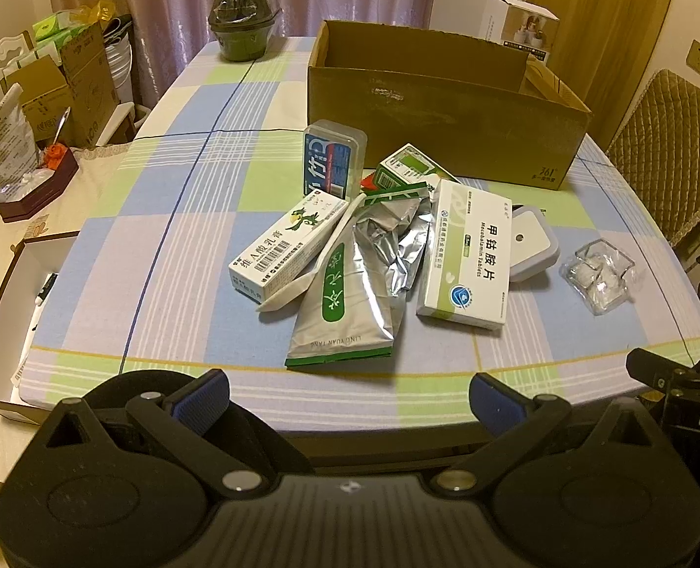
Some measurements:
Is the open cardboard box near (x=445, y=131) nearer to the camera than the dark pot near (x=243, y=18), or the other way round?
the open cardboard box
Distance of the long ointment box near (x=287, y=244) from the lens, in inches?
about 11.9 inches
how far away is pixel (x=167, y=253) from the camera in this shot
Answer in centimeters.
about 32.9 centimeters
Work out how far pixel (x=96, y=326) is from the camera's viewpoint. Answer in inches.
about 10.8 inches
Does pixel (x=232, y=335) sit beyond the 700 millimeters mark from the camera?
no
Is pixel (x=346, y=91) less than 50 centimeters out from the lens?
yes
